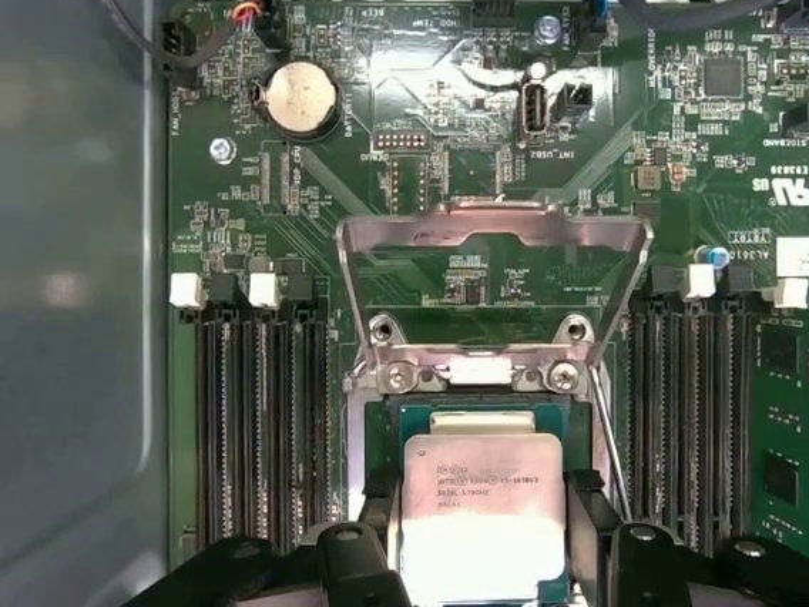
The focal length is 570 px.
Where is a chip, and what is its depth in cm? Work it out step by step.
Position in the image: (722, 73)
Opposite edges: (723, 57), (723, 97)
Span in the image = 97 - 57 = 40 px
True span ≈ 1.2 cm
Depth = focal length × true span / span in the image = 570 × 1.2 / 40 = 17.1 cm
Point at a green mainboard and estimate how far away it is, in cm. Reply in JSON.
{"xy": [678, 144], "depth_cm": 16.5}
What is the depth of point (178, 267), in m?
0.163
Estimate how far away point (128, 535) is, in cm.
14.7
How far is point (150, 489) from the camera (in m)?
0.156
